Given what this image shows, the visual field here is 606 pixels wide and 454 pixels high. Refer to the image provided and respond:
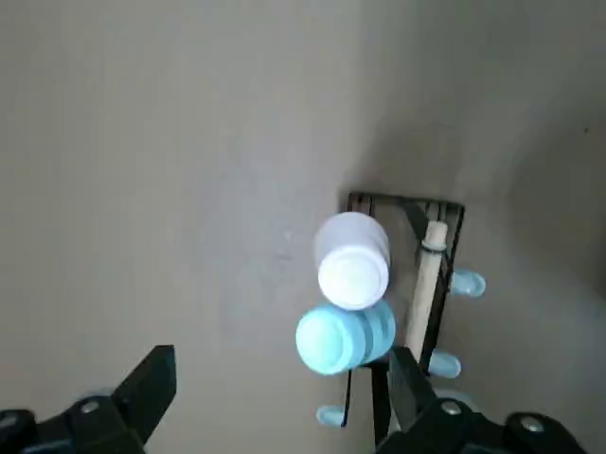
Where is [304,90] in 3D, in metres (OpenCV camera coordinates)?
(0.000, -0.161, 0.416)

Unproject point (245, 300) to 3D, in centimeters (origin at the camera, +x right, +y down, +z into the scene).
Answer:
(-7.9, 9.2, 49.4)

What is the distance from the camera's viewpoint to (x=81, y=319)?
1.758ft

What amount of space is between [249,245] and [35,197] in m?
0.303

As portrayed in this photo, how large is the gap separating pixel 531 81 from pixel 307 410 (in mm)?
497

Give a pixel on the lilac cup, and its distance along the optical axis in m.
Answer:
[353, 258], 0.282 m

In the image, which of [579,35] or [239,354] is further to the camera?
[239,354]

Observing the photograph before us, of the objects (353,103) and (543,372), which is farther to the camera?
(543,372)

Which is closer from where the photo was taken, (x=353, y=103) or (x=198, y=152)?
(x=353, y=103)

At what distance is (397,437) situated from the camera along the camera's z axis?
7.9 cm

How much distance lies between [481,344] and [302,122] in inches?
13.94

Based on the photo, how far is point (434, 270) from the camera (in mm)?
267

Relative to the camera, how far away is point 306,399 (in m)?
0.518

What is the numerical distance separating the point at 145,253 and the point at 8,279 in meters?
0.226

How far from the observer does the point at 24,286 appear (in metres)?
0.533

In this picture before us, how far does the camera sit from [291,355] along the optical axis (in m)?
0.505

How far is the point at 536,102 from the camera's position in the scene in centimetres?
38.7

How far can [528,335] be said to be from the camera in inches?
17.72
